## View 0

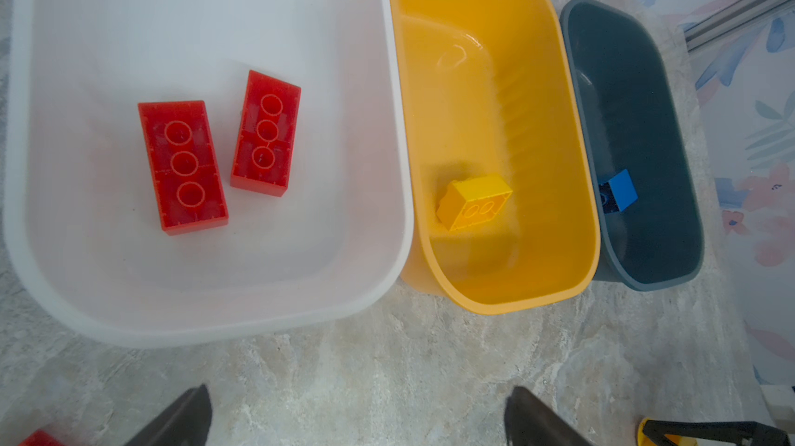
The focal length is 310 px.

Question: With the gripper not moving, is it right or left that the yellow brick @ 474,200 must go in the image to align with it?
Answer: Left

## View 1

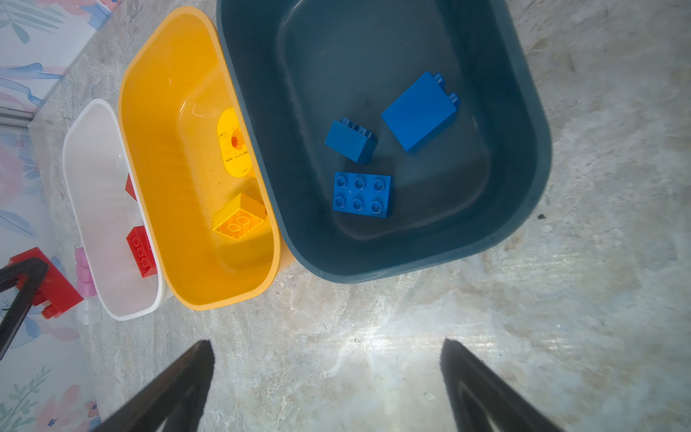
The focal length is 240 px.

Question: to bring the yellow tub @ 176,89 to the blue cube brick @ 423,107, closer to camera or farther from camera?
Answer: Closer

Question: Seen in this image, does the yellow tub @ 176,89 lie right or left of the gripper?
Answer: Left

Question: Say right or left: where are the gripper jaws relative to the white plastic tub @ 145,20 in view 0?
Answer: Right

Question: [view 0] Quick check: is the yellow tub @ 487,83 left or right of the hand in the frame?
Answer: Right

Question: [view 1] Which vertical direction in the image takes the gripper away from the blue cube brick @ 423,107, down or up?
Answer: Down

